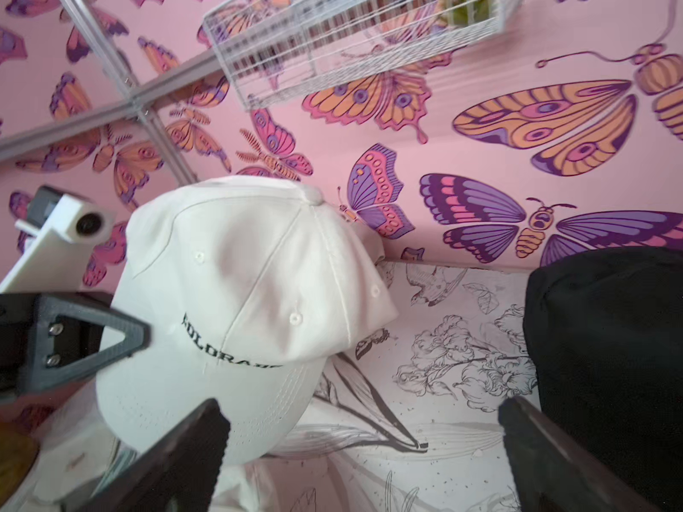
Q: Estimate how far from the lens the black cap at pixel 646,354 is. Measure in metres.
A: 0.199 metres
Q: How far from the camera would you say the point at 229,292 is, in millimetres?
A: 176 millimetres
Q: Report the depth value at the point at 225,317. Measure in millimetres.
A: 177 millimetres
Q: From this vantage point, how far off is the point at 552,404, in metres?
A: 0.265 metres
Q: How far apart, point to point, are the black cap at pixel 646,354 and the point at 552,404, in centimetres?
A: 9.6 centimetres
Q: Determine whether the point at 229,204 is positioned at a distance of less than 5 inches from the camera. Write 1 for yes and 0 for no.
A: 0
